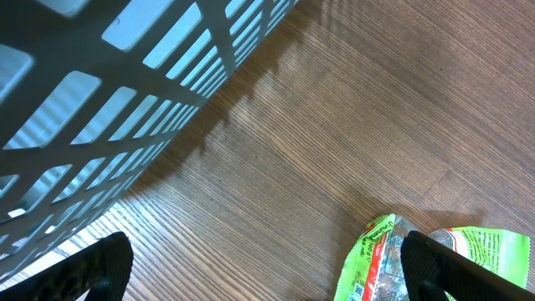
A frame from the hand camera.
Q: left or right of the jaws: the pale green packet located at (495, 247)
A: Right.
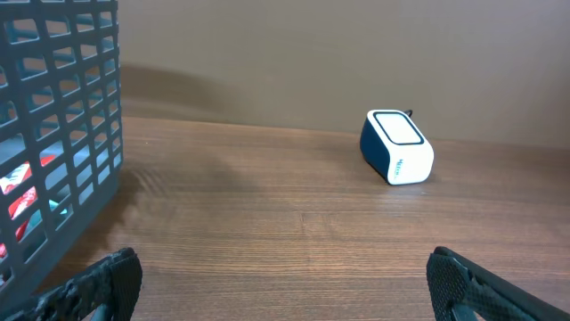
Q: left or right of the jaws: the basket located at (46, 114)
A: Left.
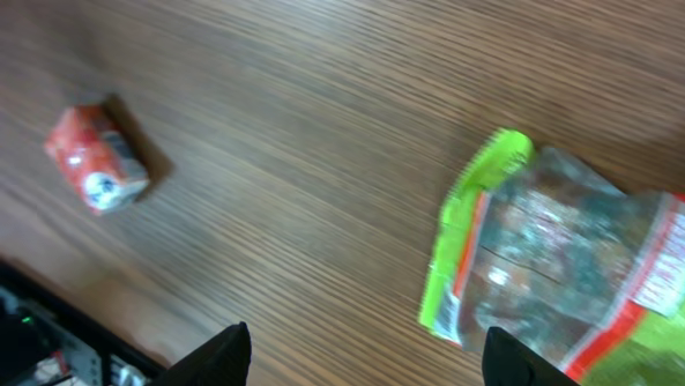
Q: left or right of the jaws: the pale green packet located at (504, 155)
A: Right.
